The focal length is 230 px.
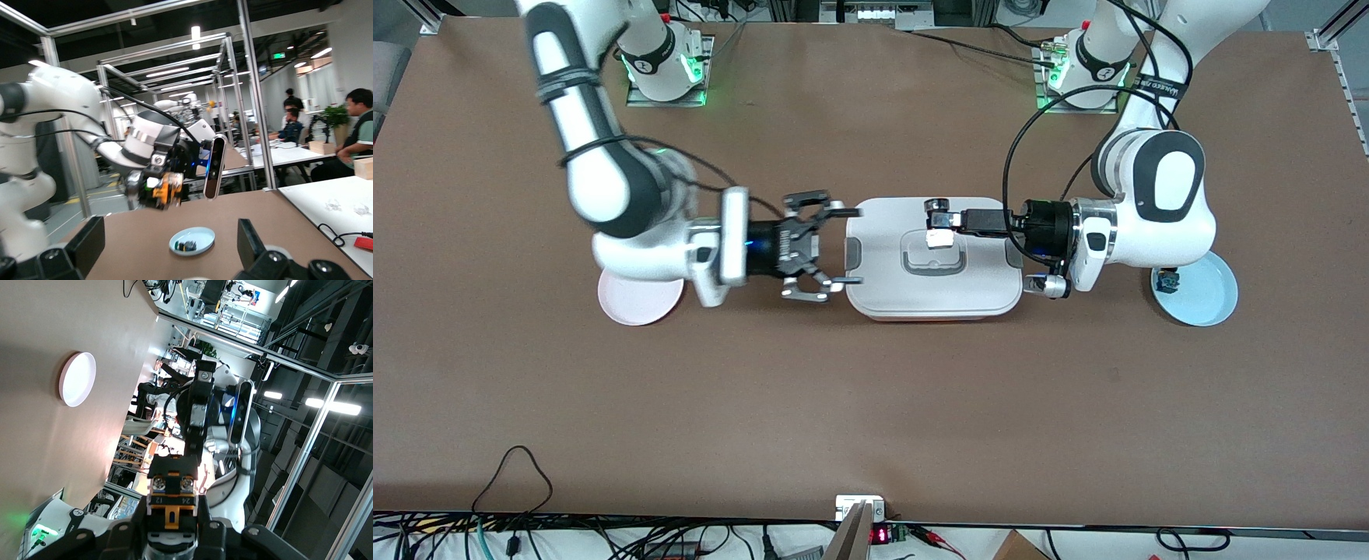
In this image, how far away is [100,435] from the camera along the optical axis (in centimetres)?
115.4

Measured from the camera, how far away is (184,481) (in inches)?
5.28

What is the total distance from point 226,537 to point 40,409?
2.201 ft

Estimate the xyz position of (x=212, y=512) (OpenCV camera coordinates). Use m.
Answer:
(0.054, 0.206, 0.516)

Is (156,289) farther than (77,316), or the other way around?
(156,289)

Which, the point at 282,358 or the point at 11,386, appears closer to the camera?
the point at 11,386

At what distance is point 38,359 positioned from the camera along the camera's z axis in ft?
1.80

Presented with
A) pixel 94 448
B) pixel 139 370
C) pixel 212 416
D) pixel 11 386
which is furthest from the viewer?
pixel 139 370

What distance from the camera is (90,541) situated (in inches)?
4.20

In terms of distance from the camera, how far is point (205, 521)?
0.12m

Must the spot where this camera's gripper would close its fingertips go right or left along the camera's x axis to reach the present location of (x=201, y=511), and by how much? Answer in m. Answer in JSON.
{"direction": "right", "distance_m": 0.018}

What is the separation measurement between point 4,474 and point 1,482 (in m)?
0.02

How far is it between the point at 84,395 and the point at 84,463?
0.41 m

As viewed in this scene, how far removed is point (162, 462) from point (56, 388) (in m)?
0.64

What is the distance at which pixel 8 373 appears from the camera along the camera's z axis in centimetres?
47.6

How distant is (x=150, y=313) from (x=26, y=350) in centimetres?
87.2

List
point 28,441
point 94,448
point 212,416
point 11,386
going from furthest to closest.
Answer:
point 94,448
point 28,441
point 11,386
point 212,416

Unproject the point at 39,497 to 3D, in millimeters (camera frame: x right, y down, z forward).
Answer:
(-515, 258, 774)

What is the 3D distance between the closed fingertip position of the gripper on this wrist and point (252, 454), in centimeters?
36.6

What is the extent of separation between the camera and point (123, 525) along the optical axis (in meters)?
0.12

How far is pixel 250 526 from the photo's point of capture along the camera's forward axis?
11.0 centimetres

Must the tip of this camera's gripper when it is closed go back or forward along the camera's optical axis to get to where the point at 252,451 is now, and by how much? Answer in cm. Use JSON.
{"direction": "forward", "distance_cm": 33.0}

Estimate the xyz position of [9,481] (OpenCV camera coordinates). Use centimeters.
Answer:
(-47.8, 15.6, 59.9)

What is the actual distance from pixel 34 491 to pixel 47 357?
0.44 m

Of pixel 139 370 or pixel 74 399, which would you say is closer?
pixel 74 399

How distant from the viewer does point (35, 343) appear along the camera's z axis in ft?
1.71

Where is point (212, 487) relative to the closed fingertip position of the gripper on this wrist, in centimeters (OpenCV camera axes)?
(6.8, 9.7, 39.1)
